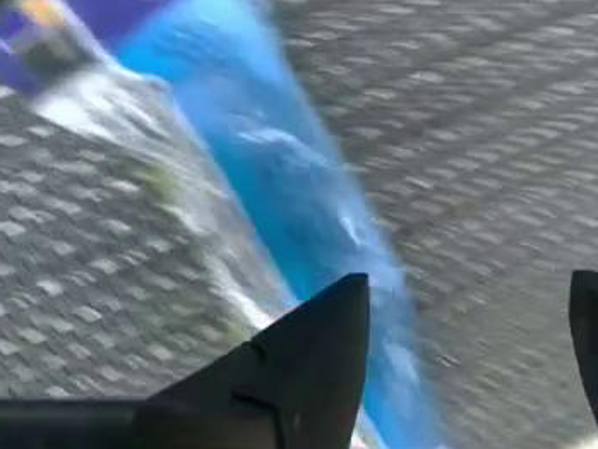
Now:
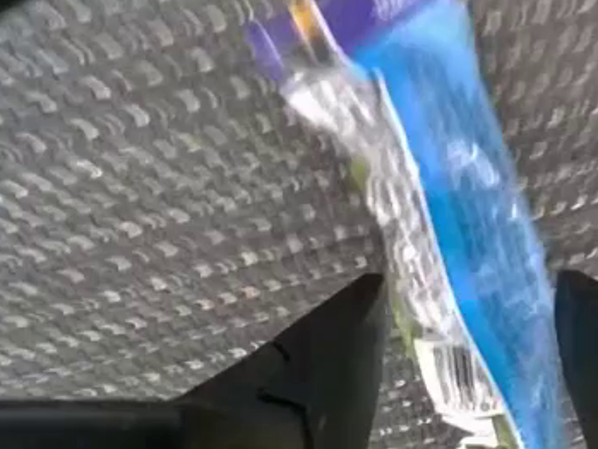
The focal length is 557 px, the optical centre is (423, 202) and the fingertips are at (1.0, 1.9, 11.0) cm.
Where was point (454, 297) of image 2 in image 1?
[290, 297]
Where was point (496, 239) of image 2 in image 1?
[328, 229]
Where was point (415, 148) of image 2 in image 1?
[216, 145]
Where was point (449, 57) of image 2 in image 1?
[242, 36]
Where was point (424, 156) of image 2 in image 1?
[228, 153]
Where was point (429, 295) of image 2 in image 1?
[262, 298]
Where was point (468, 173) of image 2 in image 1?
[287, 165]
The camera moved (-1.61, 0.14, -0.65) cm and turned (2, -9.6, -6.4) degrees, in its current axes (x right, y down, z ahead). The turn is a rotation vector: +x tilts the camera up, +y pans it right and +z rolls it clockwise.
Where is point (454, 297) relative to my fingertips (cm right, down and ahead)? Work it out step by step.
Same point in image 1: (290, 297)
Lens distortion: small
Corrected for the turn = (290, 297) rotated by (-2, 9.6, 6.4) degrees = (375, 304)
Shift in x = 375 - 454 = -79 px
Pixels from centre = 375 - 423 = -48 px
Depth = (focal length * move right - pixels from centre * move ahead) / shift = (557 * (-1.61) - (-48) * (-0.65)) / (-79) = (-896.77 - 31.2) / (-79) = -927.97 / (-79) = 11.7 cm
Right of the camera = (x - centre x) * depth / focal length = (454 - 423) * 11.7 / 557 = 0.7 cm
Down from the camera = (y - centre y) * depth / focal length = (297 - 202) * 11.7 / 557 = 2.0 cm
Offset = (right, down, depth) - fingertips = (0.7, 2.0, 11.7) - (1.0, 1.9, 11.0) = (-0.3, 0.1, 0.7) cm
If I closed now, would that point be between the fingertips? maybe
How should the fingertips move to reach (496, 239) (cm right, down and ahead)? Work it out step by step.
Same point in image 1: (328, 229)
Lens distortion: small
Corrected for the turn = (328, 229) rotated by (-2, 9.6, 6.4) degrees = (418, 243)
Shift in x = 418 - 496 = -78 px
Pixels from centre = 418 - 423 = -5 px
Depth = (focal length * move right - pixels from centre * move ahead) / shift = (557 * (-1.61) - (-5) * (-0.65)) / (-78) = (-896.77 - 3.25) / (-78) = -900.02 / (-78) = 11.5 cm
Right of the camera = (x - centre x) * depth / focal length = (496 - 423) * 11.5 / 557 = 1.5 cm
Down from the camera = (y - centre y) * depth / focal length = (239 - 202) * 11.5 / 557 = 0.8 cm
Offset = (right, down, depth) - fingertips = (1.5, 0.8, 11.5) - (1.0, 1.9, 11.0) = (0.5, -1.1, 0.5) cm
If I closed now, would that point be between the fingertips? maybe
